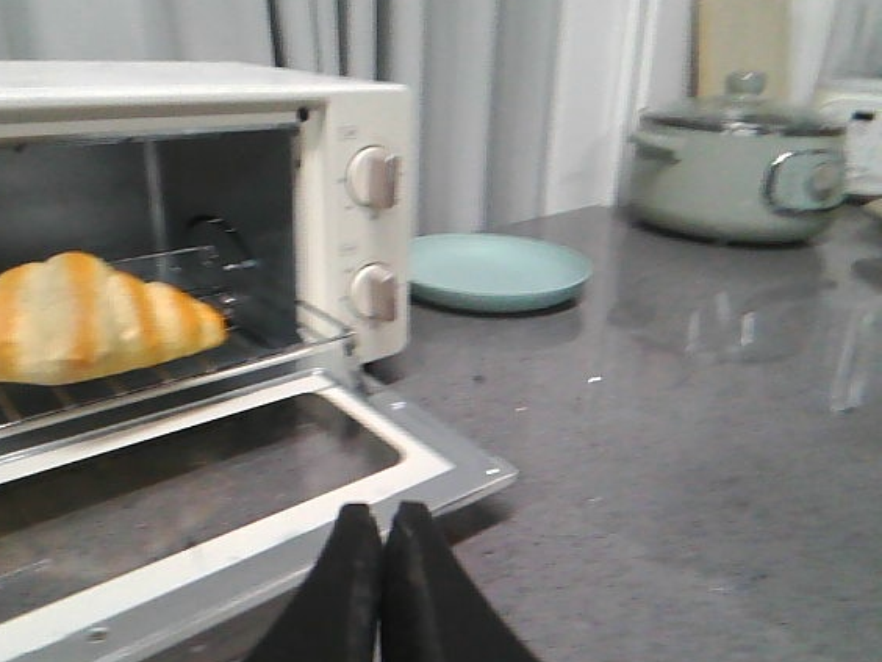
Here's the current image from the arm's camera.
Q1. What is the distance that the fingertips are from the bread?
(1) 7.7 cm
(2) 14.5 cm
(3) 27.2 cm
A1. 3

